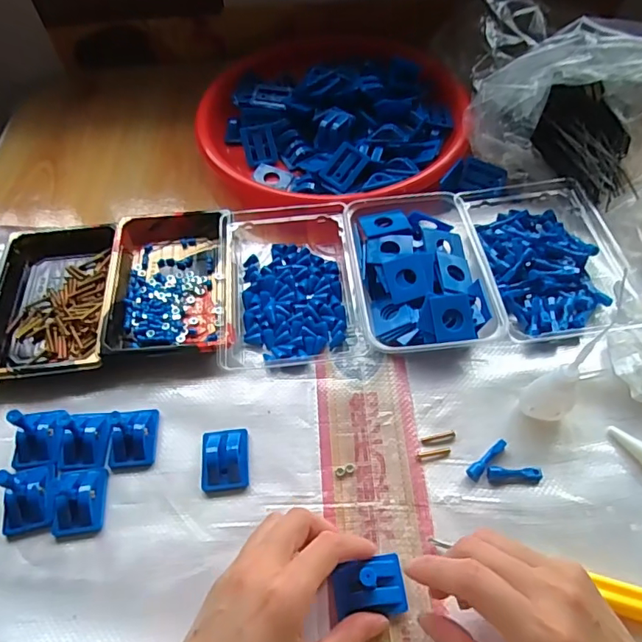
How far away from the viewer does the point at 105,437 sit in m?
0.389

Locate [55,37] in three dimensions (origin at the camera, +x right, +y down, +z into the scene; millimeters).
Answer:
(-354, -379, 684)

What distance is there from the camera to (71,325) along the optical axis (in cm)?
45.1

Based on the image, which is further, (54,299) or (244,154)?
(244,154)

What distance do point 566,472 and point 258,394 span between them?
0.237m

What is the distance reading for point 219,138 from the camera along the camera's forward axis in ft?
1.903

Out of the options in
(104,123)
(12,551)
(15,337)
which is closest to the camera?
(12,551)

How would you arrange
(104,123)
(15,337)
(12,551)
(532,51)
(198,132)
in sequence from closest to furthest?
1. (12,551)
2. (15,337)
3. (532,51)
4. (198,132)
5. (104,123)

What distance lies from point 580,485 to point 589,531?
31 millimetres

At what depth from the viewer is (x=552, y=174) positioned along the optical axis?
0.511m

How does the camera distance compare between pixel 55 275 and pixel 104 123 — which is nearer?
pixel 55 275

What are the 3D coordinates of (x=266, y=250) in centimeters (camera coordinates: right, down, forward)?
(-5.3, -6.9, 50.3)

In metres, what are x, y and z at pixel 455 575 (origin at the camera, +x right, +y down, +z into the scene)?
(0.068, 0.129, 0.259)

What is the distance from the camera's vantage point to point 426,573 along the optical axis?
0.271m

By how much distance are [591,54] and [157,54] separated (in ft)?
1.766

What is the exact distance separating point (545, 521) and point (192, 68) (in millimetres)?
652

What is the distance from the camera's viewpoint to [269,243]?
20.07 inches

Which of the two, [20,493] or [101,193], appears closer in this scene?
[20,493]

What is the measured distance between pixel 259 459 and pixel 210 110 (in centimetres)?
40.5

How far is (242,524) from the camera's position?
357mm

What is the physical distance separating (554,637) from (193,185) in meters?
0.510

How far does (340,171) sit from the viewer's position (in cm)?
52.5

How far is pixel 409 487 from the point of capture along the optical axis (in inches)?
14.39
